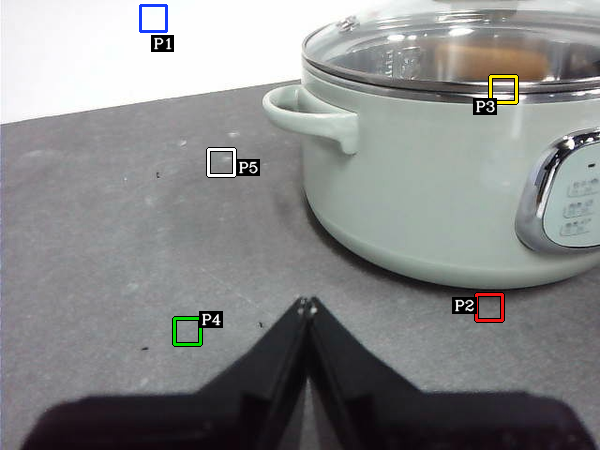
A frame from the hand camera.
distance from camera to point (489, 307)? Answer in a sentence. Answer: Relative to the camera, point (489, 307) sits at a depth of 0.273 m.
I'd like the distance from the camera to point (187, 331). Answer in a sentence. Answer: Measured from the camera, point (187, 331) is 0.276 m away.
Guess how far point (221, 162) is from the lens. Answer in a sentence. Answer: The distance between the camera and point (221, 162) comes out to 0.479 m.
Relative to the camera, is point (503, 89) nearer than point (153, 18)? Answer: Yes.
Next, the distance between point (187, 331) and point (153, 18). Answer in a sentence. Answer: Point (187, 331) and point (153, 18) sit about 0.541 m from each other.
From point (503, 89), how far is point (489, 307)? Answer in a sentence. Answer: Point (503, 89) and point (489, 307) sit about 0.140 m from each other.
